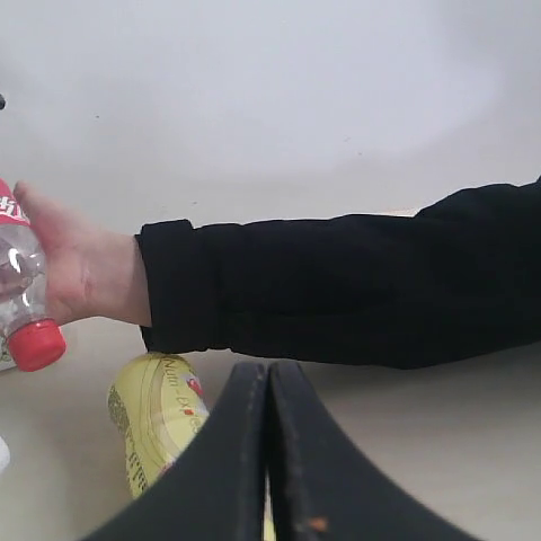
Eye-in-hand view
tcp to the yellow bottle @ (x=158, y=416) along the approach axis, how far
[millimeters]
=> 177
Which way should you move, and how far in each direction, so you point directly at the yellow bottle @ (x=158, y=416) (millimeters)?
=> 60 left / 137 down
